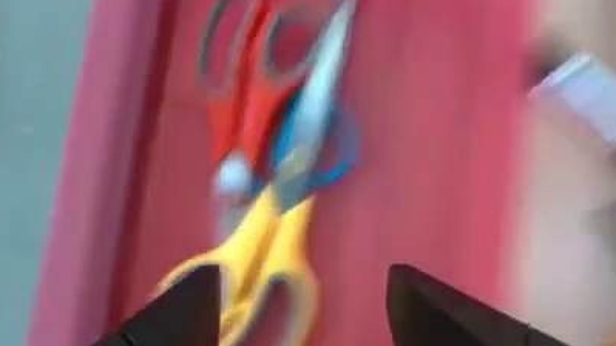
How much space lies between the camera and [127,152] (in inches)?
10.06

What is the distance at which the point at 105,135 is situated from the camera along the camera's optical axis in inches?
9.46

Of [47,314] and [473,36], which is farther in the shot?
[473,36]

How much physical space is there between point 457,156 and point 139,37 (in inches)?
6.81

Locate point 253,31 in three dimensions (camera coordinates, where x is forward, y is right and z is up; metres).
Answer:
(0.255, -0.028, 0.071)

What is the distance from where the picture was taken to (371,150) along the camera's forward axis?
9.91 inches

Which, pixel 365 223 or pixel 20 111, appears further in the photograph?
pixel 20 111

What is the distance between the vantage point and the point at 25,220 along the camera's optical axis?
48.95 inches

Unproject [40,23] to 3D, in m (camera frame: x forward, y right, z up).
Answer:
(1.350, -0.749, 0.419)

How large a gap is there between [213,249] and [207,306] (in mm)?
171

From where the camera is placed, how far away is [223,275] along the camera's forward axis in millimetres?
239

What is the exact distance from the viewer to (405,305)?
9.6 centimetres

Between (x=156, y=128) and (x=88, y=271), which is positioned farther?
(x=156, y=128)

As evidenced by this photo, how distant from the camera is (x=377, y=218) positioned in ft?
0.804

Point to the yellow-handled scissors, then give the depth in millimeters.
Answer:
[250, 275], 237 millimeters

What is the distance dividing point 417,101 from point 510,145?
4.7 cm

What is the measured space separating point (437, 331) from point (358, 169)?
0.170 meters

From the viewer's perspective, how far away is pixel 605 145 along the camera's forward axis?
9.26 inches
